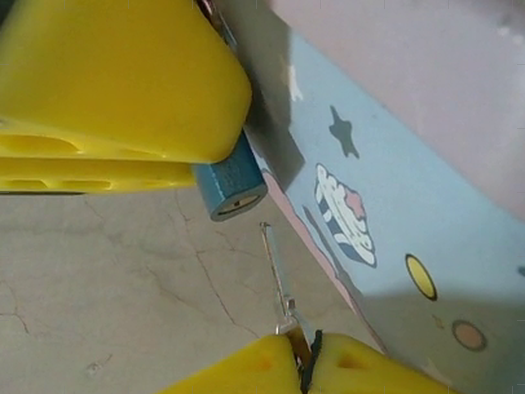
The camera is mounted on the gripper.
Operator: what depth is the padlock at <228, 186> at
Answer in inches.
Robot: 3.4
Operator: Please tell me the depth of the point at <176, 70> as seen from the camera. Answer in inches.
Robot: 2.9
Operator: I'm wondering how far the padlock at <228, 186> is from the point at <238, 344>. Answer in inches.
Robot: 3.7
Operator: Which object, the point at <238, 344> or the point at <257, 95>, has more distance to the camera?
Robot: point at <238, 344>
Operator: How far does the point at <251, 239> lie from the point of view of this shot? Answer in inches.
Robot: 7.1
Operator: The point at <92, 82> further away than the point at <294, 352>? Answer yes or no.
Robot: no
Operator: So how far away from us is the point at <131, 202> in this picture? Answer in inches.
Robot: 8.2
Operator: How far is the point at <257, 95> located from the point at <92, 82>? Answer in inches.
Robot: 1.2
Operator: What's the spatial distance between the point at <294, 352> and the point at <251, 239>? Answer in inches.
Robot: 3.7
